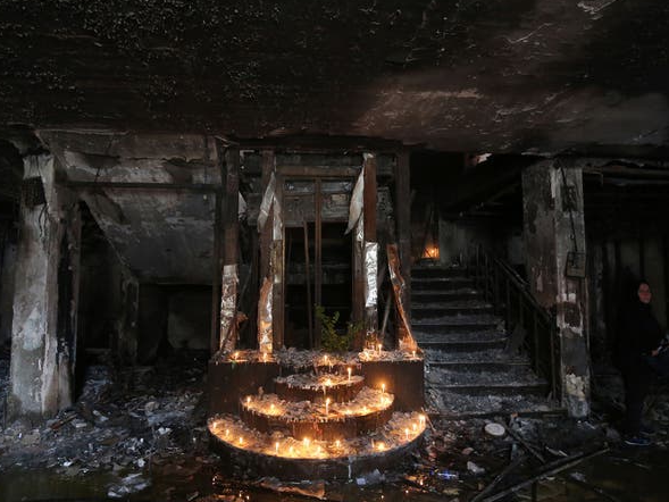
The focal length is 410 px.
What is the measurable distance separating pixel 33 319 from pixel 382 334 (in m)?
4.99

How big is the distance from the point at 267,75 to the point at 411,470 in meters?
4.41

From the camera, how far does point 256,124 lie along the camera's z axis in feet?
17.3

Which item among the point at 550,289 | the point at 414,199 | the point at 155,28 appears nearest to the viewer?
the point at 155,28

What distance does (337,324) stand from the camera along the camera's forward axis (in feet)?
30.0

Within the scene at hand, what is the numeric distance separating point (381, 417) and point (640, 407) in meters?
3.53

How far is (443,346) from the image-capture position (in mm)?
7305

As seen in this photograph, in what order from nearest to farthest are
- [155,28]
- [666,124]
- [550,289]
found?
[155,28]
[666,124]
[550,289]

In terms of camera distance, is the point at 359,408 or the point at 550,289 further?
the point at 550,289

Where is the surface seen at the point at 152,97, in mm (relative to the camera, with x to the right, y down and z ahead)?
(-1949, -1647, 4391)

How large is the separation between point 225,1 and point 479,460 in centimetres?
526

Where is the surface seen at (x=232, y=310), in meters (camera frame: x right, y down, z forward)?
(-1.43, 0.84, 5.70)

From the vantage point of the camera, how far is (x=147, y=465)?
4566 mm

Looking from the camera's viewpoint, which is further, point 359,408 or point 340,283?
point 340,283

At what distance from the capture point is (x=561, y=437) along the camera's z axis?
5477mm

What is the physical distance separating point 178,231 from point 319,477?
16.5 feet

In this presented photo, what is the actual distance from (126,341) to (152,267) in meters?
1.85

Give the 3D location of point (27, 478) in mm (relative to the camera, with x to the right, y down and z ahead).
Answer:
(-3252, 2414, 4273)

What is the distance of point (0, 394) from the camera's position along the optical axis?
6.82 m

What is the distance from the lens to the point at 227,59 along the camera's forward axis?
3.68 m

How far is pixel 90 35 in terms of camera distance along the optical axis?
325 centimetres

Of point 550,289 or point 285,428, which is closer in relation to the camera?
point 285,428

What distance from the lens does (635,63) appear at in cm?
384
